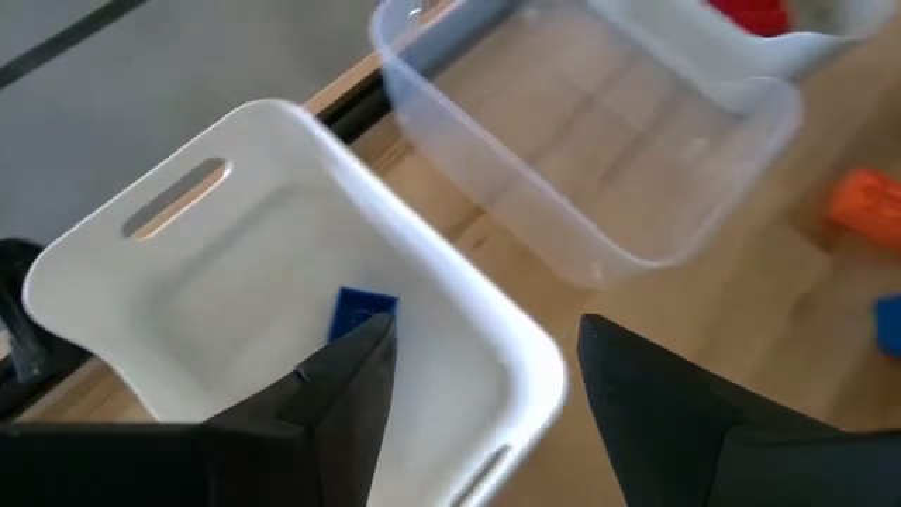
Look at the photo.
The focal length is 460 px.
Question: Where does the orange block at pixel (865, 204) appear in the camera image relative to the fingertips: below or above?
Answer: above

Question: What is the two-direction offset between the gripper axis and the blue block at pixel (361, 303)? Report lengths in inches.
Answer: 2.3in left, 1.9in down

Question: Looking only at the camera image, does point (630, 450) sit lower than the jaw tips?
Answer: yes

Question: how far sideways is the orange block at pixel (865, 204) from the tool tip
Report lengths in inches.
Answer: 9.8in right

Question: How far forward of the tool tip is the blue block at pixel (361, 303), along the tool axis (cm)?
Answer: 12.1cm

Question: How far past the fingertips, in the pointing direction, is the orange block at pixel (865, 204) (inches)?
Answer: 7.3in

